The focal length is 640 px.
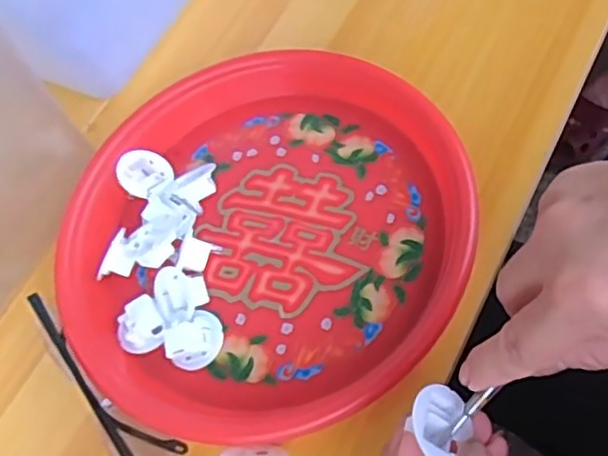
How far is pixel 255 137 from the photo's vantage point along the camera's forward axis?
1.421ft

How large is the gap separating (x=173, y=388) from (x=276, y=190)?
0.131 m

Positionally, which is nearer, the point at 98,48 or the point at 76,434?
the point at 76,434

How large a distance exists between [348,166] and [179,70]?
0.155 metres

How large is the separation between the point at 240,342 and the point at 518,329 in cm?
19.2

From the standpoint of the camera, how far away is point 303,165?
1.358ft

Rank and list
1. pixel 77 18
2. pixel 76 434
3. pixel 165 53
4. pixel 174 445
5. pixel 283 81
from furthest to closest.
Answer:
pixel 77 18 > pixel 165 53 > pixel 283 81 > pixel 76 434 > pixel 174 445

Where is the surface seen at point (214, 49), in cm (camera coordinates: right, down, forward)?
(-6.2, -12.9, 48.2)

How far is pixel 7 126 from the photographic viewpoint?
1.450 ft

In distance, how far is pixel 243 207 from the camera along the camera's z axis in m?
0.412

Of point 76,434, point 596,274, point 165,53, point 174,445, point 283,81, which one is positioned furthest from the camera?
point 165,53

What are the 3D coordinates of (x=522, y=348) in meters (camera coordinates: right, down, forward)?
(0.077, 0.043, 0.217)

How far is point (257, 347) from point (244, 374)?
0.053 ft

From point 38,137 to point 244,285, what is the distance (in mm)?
168

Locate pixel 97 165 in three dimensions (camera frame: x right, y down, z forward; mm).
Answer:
(-123, -38, 419)

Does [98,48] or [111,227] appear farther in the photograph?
[98,48]

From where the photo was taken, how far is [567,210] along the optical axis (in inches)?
8.15

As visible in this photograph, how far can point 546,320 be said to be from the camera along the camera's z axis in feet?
0.665

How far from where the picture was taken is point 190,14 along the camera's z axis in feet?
1.564

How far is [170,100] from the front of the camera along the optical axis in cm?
42.9

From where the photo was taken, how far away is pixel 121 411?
35.1 cm

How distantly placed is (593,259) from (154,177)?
1.003 feet

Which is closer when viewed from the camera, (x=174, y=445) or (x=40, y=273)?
(x=174, y=445)
